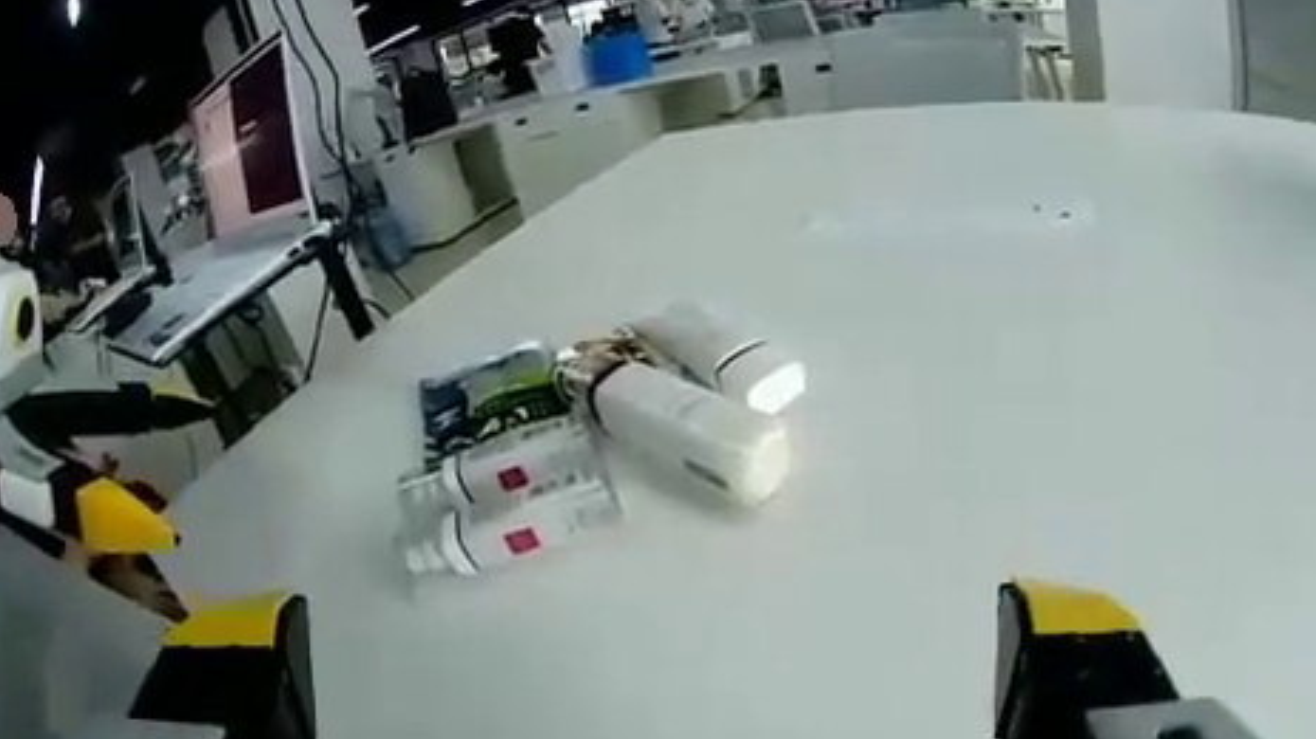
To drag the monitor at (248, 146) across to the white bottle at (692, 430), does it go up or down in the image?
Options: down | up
down
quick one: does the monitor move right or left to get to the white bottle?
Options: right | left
right
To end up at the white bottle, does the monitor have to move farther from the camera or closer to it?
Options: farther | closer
closer
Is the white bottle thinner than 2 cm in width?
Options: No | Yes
No
